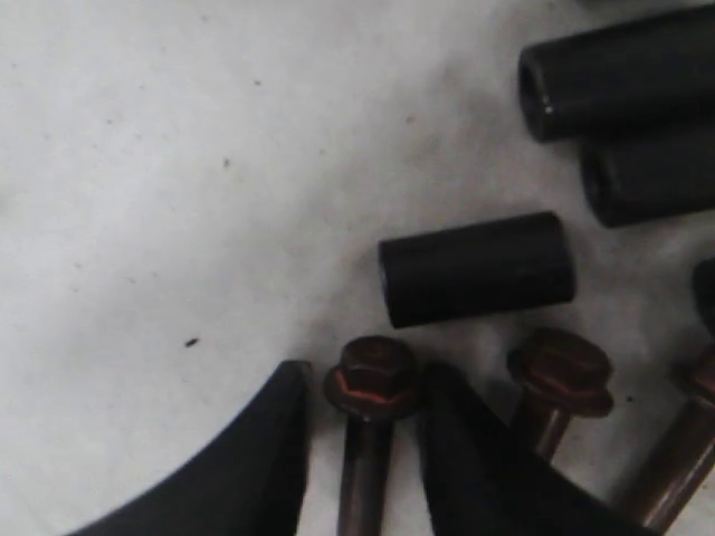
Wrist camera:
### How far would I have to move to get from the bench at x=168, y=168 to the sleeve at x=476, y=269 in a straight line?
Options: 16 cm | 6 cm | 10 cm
6 cm

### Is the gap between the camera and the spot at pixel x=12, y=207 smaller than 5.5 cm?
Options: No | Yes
No

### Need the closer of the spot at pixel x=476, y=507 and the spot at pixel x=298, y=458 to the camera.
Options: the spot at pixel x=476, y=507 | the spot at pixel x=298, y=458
the spot at pixel x=476, y=507

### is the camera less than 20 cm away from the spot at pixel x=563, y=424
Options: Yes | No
Yes

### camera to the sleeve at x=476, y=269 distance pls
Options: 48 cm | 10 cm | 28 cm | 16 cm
10 cm

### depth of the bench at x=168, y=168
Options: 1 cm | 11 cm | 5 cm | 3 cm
11 cm

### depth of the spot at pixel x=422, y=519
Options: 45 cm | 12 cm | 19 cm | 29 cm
12 cm

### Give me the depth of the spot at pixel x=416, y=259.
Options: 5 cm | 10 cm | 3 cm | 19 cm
10 cm

